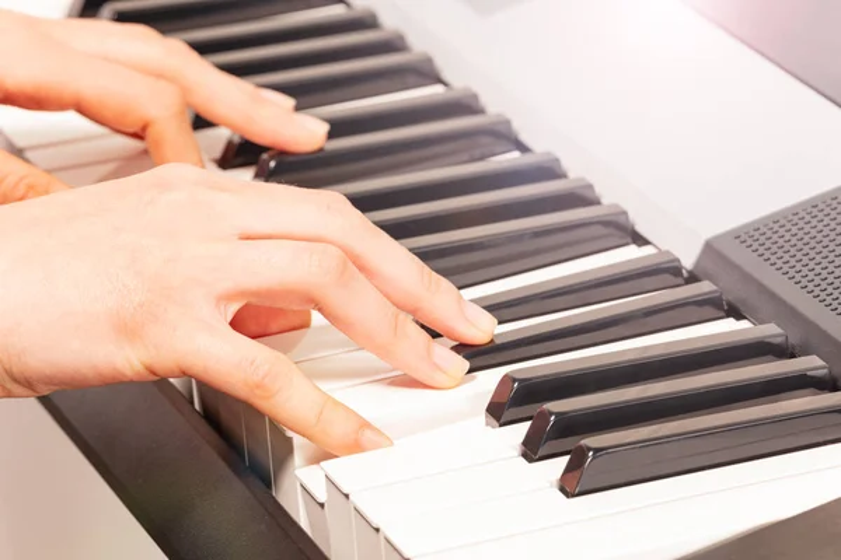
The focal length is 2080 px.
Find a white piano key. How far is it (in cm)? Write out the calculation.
Location: (447, 406)
Edge pixels: (283, 444), (746, 322)
Size in the image = √((746 − 283)² + (444 − 322)²) = 479 px
Real size ≈ 13.2 cm
Distance from the camera = focal length × real size / size in the image = 2080 × 13.2 / 479 = 57.3 cm
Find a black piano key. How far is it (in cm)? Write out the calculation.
Location: (669, 403)
Edge pixels: (526, 434), (829, 370)
Size in the image = √((829 − 526)² + (434 − 370)²) = 310 px
Real size ≈ 8.4 cm
Distance from the camera = focal length × real size / size in the image = 2080 × 8.4 / 310 = 56.4 cm
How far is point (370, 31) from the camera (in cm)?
76.1
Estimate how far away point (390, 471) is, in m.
0.546
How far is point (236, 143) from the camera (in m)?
0.704
